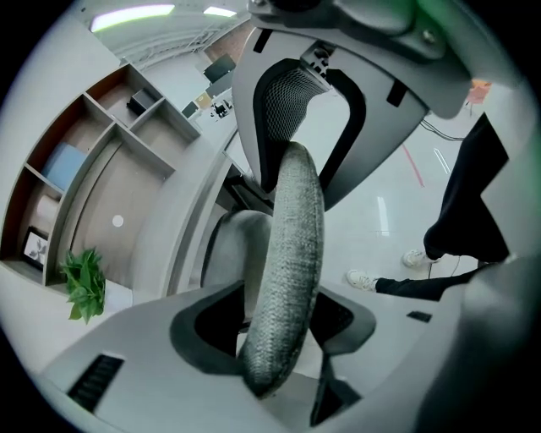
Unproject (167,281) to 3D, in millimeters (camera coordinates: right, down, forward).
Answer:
(-213, 133, 205)

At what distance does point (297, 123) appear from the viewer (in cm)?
7.9

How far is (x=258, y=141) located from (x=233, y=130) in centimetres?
45.1

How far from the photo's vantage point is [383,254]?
1.932ft

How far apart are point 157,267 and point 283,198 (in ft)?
1.144

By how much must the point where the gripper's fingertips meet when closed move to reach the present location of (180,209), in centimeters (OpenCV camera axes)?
(-23.7, -7.3, 17.4)

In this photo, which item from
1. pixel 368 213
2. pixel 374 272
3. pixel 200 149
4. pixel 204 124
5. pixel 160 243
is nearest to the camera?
pixel 160 243

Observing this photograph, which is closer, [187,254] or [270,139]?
[270,139]

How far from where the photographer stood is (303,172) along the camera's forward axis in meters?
0.064

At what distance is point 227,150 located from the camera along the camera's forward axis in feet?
1.310

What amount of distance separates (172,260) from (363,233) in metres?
0.910

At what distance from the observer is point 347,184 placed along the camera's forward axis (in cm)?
6.3

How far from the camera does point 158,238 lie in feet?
0.927

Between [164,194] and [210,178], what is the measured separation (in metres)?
0.252

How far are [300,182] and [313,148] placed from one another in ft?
4.362

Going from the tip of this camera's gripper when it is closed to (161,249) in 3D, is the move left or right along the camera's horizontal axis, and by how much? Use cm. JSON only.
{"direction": "left", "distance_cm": 28.0}

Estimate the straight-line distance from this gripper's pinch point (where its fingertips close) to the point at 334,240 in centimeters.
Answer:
75.7

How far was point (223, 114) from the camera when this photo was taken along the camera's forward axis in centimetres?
266.5

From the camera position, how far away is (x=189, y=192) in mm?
298

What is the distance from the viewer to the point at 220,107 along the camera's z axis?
2.366m

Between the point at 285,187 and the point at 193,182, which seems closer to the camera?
the point at 285,187

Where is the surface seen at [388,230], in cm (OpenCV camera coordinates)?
(72.2, 8.2, 61.9)

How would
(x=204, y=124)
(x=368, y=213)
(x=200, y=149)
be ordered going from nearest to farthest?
(x=200, y=149)
(x=368, y=213)
(x=204, y=124)

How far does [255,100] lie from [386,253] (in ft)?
2.980

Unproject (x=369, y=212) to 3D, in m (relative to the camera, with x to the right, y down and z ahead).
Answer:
(0.645, -0.029, 0.711)

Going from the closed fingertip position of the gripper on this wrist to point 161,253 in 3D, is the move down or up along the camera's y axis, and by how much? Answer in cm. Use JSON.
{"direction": "down", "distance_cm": 3.5}

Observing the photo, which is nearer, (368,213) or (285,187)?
(285,187)
